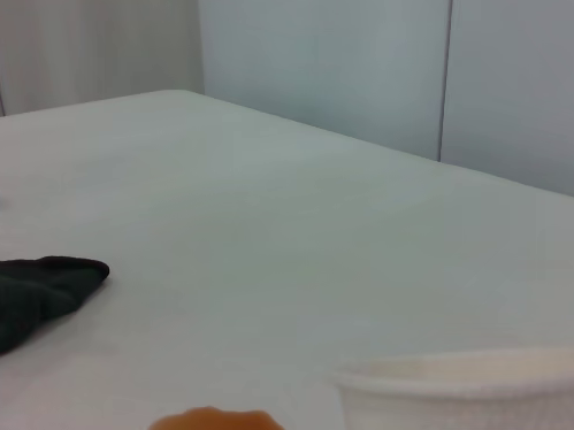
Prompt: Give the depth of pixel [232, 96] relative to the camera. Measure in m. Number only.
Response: 0.849

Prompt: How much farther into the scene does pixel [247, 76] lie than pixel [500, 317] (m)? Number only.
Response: 0.470

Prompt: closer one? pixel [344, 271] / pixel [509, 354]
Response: pixel [509, 354]

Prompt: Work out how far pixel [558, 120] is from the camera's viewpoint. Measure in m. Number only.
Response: 0.516

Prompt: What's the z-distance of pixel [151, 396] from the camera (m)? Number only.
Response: 0.292

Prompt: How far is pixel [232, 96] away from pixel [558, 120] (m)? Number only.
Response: 0.433

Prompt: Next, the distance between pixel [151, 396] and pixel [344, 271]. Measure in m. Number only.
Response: 0.145

